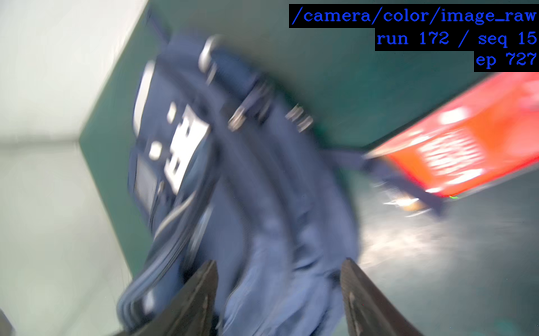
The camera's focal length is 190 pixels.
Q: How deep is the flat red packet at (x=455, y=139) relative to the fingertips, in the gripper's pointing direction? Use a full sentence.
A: The approach-axis offset between the TCP and the flat red packet at (x=455, y=139) is 115mm.
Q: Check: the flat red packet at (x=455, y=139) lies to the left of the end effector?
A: nope
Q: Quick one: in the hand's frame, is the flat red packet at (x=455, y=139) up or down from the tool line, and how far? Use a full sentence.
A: For the arm to point straight at the flat red packet at (x=455, y=139), its up/down shift in the gripper's own frame is 22mm up.
